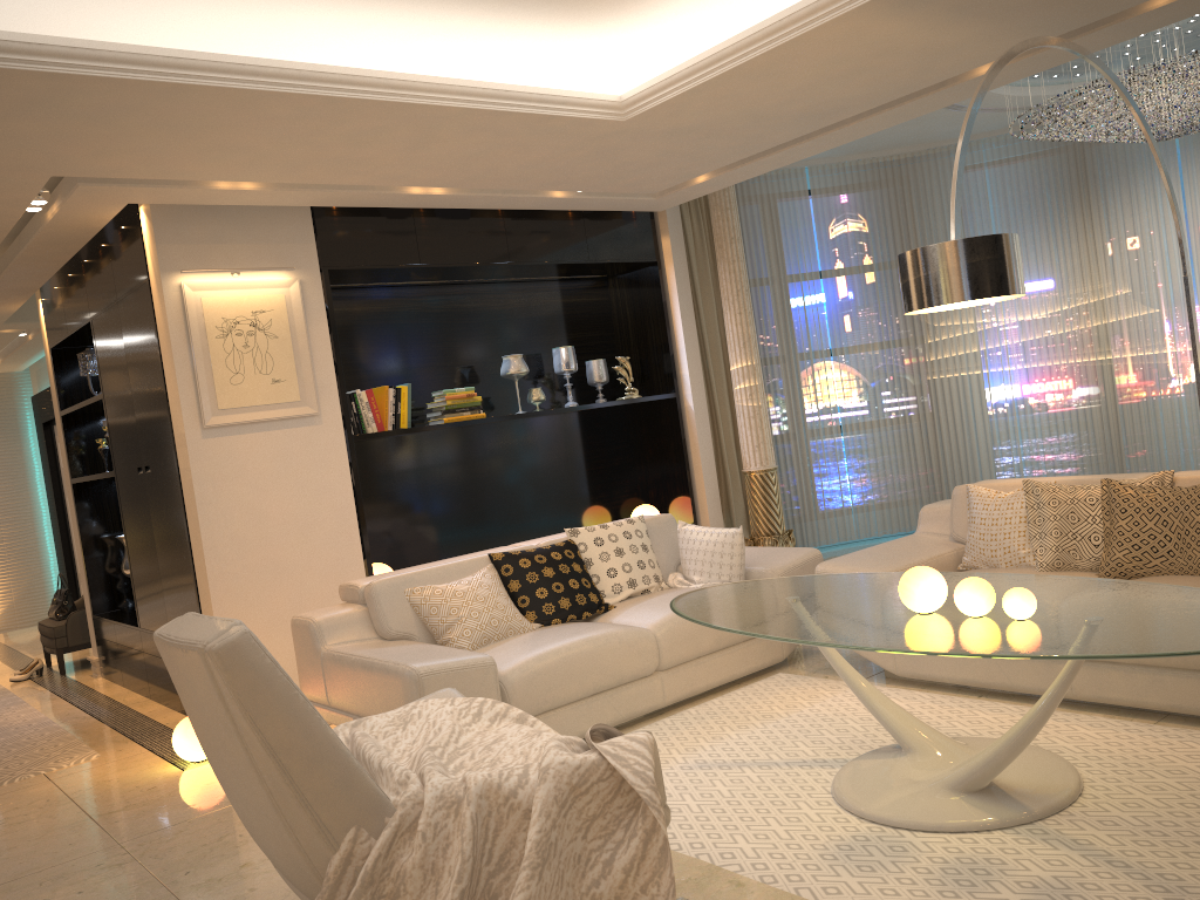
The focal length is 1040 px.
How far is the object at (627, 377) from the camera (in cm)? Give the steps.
Opposite edges: (622, 355), (629, 398)
True size: about 29.6 cm
Size in the image = sqrt((629 - 622)^2 + (398 - 355)^2) = 44 px
Distance = focal length * true size / size in the image = 1040 * 29.6 / 44 = 699.6 cm
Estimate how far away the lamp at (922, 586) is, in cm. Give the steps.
Opposite edges: (897, 589), (947, 589)
True size: about 15.4 cm
Size in the image = 947 - 897 = 50 px
Distance = focal length * true size / size in the image = 1040 * 15.4 / 50 = 320.3 cm
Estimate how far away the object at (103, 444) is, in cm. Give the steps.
Opposite edges: (99, 420), (106, 472)
True size: about 35.4 cm
Size in the image = sqrt((106 - 99)^2 + (472 - 420)^2) = 52 px
Distance = focal length * true size / size in the image = 1040 * 35.4 / 52 = 708.0 cm
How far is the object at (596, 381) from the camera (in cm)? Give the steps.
Opposite edges: (594, 359), (603, 402)
True size: about 30.2 cm
Size in the image = sqrt((603 - 594)^2 + (402 - 359)^2) = 44 px
Distance = focal length * true size / size in the image = 1040 * 30.2 / 44 = 713.8 cm
